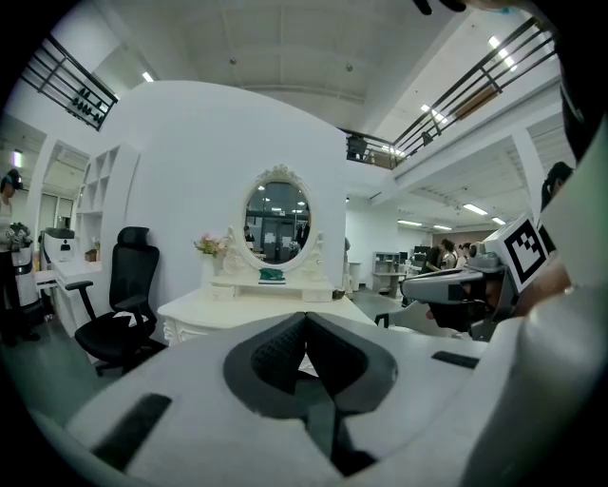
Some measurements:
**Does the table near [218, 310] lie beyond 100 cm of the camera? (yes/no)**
No.

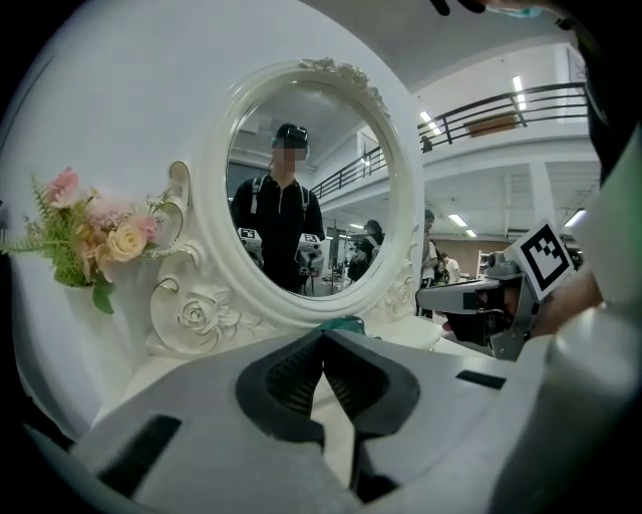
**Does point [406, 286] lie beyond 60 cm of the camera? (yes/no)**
No.

